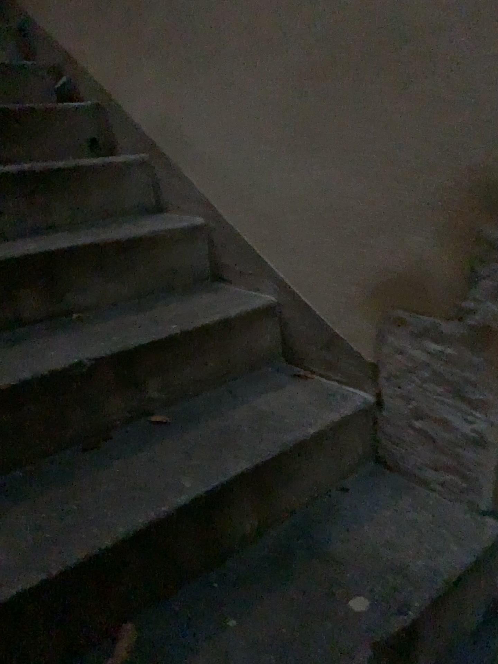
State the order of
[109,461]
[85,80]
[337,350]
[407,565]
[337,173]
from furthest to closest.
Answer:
[85,80] > [337,350] > [337,173] > [109,461] > [407,565]

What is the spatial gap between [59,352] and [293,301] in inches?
23.0

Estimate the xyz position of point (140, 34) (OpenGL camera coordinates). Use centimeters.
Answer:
(-33, 90, -169)

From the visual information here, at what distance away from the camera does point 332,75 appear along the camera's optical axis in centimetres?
114

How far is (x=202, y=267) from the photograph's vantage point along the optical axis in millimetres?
1650

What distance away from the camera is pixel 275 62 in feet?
4.15

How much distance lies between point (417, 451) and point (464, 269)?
429 mm

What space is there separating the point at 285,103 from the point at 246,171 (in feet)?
0.72

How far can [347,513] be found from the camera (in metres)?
1.16

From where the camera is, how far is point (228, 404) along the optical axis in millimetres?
1299

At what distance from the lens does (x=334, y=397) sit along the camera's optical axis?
1297 millimetres

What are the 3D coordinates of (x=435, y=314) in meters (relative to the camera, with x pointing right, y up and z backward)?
(0.38, 0.02, -1.10)

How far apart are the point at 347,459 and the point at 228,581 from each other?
0.41 meters

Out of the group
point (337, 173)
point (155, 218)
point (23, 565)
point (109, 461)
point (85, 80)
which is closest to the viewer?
point (23, 565)

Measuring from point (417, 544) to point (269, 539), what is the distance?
288 millimetres

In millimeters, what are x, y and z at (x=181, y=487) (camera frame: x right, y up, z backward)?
(-120, -296, -996)

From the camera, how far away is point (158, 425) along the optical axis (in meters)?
1.22

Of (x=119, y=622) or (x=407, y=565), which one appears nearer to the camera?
(x=119, y=622)

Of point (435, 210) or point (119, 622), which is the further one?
point (435, 210)

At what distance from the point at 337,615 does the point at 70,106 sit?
1.81 metres

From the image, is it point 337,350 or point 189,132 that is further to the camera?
point 189,132

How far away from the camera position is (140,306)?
4.91ft

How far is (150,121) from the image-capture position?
1.77m
